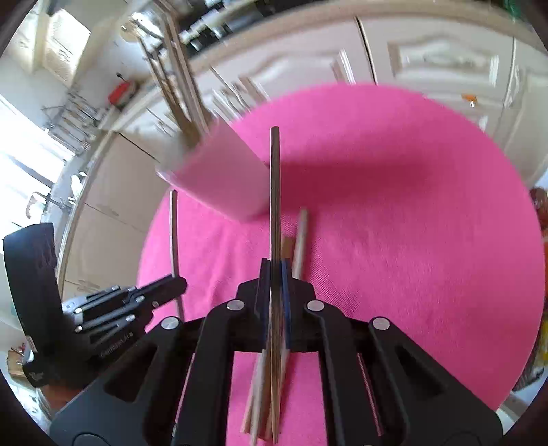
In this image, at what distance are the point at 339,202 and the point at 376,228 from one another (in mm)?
45

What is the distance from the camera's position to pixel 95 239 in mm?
813

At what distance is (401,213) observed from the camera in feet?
0.542

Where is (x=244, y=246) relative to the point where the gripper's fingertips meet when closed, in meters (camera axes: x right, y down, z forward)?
(-0.037, 0.003, 0.103)

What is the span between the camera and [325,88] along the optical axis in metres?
0.279

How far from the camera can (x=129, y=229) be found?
1011 mm

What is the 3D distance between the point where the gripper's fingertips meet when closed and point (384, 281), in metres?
0.094

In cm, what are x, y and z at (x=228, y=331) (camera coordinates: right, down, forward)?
(-1.7, 4.2, 6.5)

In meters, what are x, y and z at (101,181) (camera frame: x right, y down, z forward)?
(-0.932, -0.161, 0.838)

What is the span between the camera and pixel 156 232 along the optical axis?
0.334 meters

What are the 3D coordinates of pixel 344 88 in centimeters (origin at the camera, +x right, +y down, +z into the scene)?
(10.1, -18.0, 26.1)

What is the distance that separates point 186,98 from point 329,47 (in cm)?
38.7

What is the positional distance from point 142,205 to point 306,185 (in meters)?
1.199

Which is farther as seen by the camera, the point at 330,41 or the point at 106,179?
the point at 106,179

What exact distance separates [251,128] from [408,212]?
0.257 m

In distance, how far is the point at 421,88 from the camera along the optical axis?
37.3 cm

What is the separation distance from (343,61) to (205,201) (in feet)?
1.488

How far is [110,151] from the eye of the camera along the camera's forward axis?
85.9cm

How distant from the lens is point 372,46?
0.323 m

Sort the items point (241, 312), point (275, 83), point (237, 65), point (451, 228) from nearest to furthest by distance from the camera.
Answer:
point (241, 312), point (451, 228), point (237, 65), point (275, 83)

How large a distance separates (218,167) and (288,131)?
0.131 metres

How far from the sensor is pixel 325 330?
6.5 centimetres

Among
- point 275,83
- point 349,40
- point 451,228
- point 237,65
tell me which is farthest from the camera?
point 275,83

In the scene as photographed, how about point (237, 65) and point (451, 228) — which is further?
point (237, 65)

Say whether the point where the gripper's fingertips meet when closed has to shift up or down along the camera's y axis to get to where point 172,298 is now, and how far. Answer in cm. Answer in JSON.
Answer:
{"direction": "down", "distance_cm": 4.3}

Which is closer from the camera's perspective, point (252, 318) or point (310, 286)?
point (252, 318)

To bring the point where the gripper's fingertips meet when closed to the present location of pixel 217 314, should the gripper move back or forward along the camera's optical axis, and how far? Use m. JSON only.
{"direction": "back", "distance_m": 0.057}
